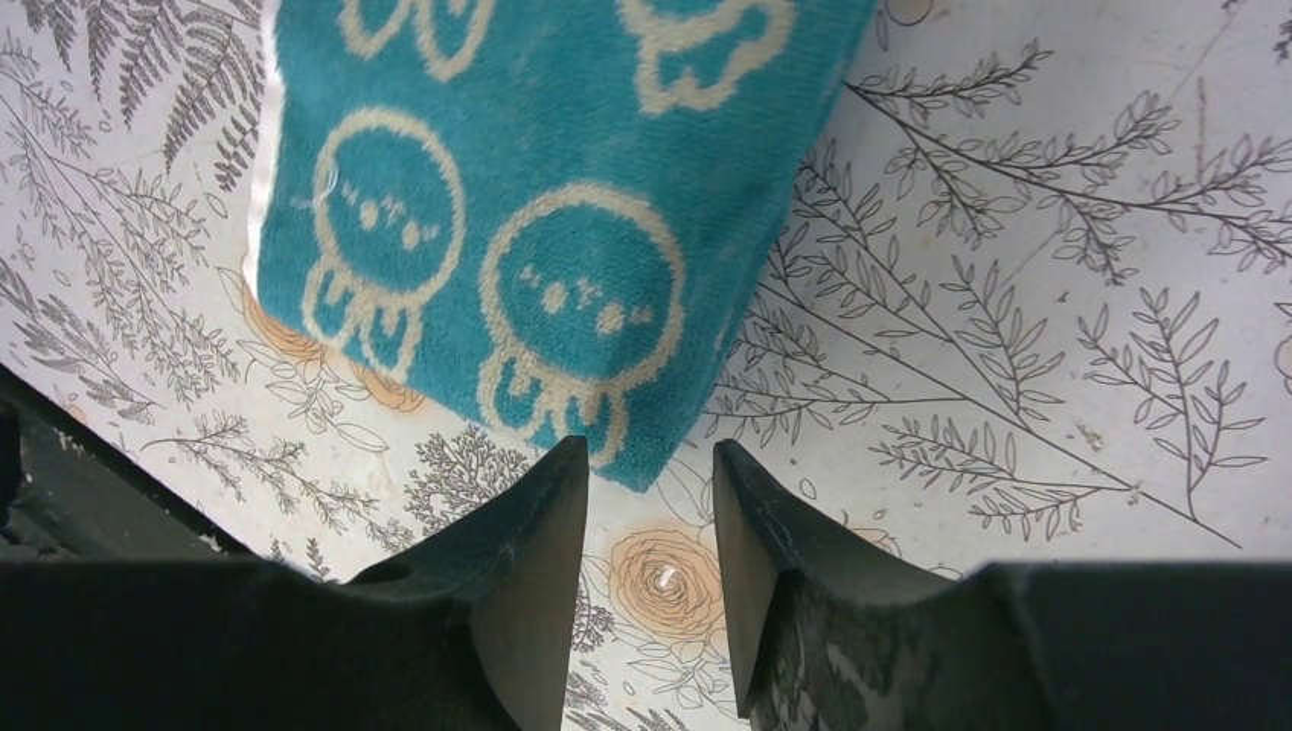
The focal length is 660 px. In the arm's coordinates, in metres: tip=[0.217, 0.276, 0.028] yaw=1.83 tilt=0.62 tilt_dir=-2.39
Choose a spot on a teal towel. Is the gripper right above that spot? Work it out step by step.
Teal towel: pixel (526, 159)
Spot straight below the gripper: (661, 433)
Gap right in the image ~ -0.031 m
Gap up in the image ~ 0.062 m
Image right, in the arm's axes = (cos(yaw), sin(yaw)) = (cos(1.83), sin(1.83)) = (-0.256, 0.967)
Image up, in the arm's axes = (-sin(yaw), cos(yaw)) = (-0.967, -0.256)
Move = gap right * image right + gap up * image up = -0.031 * (-0.256, 0.967) + 0.062 * (-0.967, -0.256) = (-0.052, -0.046) m
New position = tip + move = (0.217, 0.276) + (-0.052, -0.046) = (0.165, 0.230) m
Length of the move = sqrt((-0.052)**2 + (-0.046)**2) = 0.069 m
Lined up (within 0.02 m)? 0.069 >= 0.02, so no
